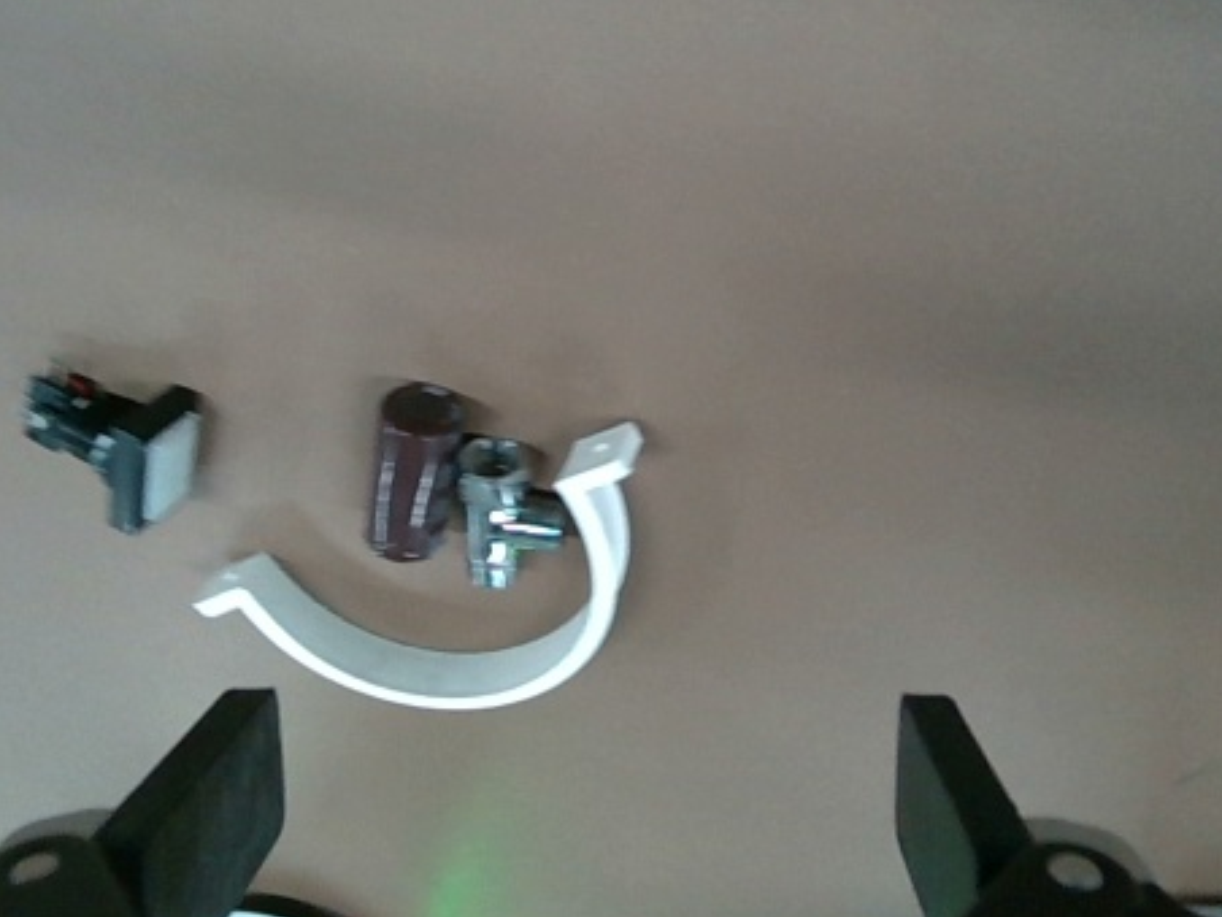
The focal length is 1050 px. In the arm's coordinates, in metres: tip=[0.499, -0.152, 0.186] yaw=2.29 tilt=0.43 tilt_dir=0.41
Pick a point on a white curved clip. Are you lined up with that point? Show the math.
White curved clip: at (355, 655)
Spot straight below the gripper: (703, 263)
Gap right in the picture ≈ -0.143 m
Gap up in the picture ≈ -0.180 m
Picture right, in the arm's axes = (cos(yaw), sin(yaw)) = (cos(2.29), sin(2.29)) = (-0.659, 0.752)
Picture up, in the arm's axes = (-sin(yaw), cos(yaw)) = (-0.752, -0.659)
Move = gap right × picture right + gap up × picture up = -0.143 × (-0.659, 0.752) + (-0.180) × (-0.752, -0.659) = (0.230, 0.011) m
New position = tip + move = (0.499, -0.152) + (0.230, 0.011) = (0.729, -0.141) m
Distance to move = √(0.230² + 0.011²) = 0.230 m
Lined up (within 0.02 m)? 0.230 ≥ 0.02, so no
